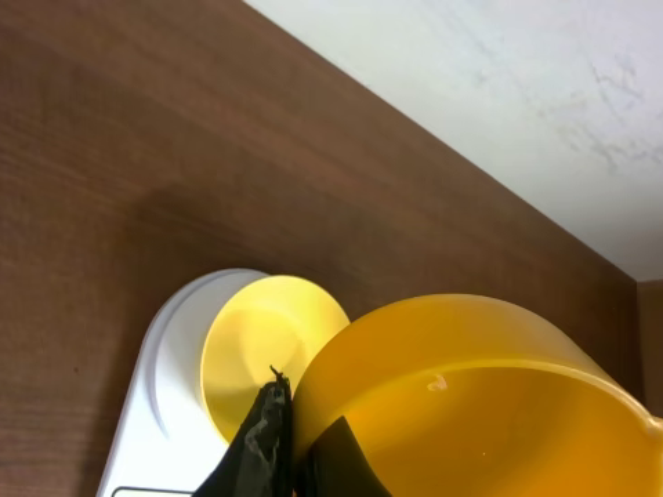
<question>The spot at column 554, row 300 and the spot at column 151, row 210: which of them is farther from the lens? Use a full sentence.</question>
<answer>Seen from the camera, of the spot at column 554, row 300 and the spot at column 151, row 210 the further one is the spot at column 554, row 300.</answer>
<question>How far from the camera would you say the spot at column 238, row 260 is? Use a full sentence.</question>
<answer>The spot at column 238, row 260 is at a depth of 14.8 inches.</answer>
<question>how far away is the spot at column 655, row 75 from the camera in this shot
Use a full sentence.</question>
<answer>The z-distance from the camera to the spot at column 655, row 75 is 17.6 inches.</answer>
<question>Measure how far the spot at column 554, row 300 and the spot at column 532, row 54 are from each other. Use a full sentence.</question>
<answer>Measured point to point, the spot at column 554, row 300 and the spot at column 532, row 54 are 15.4 inches apart.</answer>
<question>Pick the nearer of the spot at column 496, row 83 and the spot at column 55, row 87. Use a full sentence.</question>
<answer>Of the spot at column 496, row 83 and the spot at column 55, row 87, the shallower in depth is the spot at column 55, row 87.</answer>
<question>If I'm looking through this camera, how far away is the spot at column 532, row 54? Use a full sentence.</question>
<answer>The camera is separated from the spot at column 532, row 54 by 17.6 inches.</answer>
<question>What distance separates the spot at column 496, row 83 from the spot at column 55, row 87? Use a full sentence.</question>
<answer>Measured in 3D, the distance from the spot at column 496, row 83 to the spot at column 55, row 87 is 16.4 inches.</answer>
